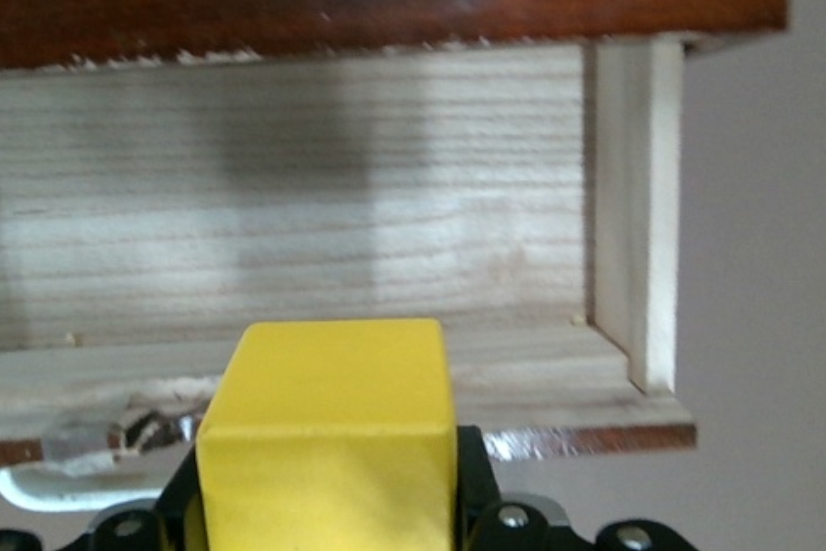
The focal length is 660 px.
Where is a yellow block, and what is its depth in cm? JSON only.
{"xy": [328, 427], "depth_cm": 12.5}
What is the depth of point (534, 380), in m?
0.23
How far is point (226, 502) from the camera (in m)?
0.12
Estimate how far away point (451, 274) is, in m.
0.27
